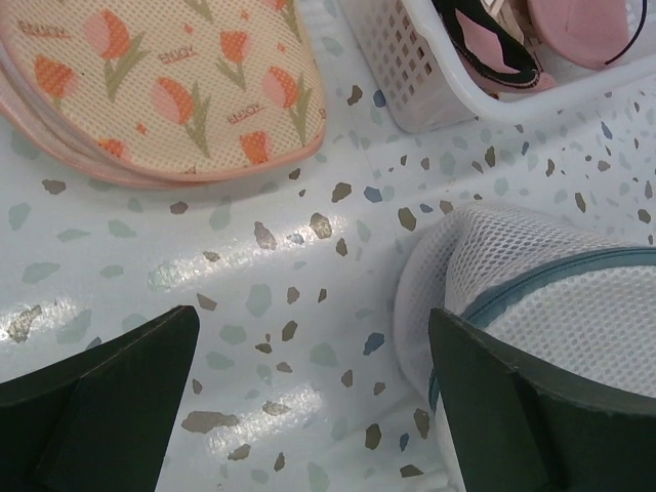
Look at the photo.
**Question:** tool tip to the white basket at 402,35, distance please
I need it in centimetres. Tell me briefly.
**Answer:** Right now, the white basket at 402,35 is 19.3 cm from the gripper tips.

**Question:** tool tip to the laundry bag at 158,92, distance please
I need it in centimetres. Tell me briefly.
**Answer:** Right now, the laundry bag at 158,92 is 16.0 cm from the gripper tips.

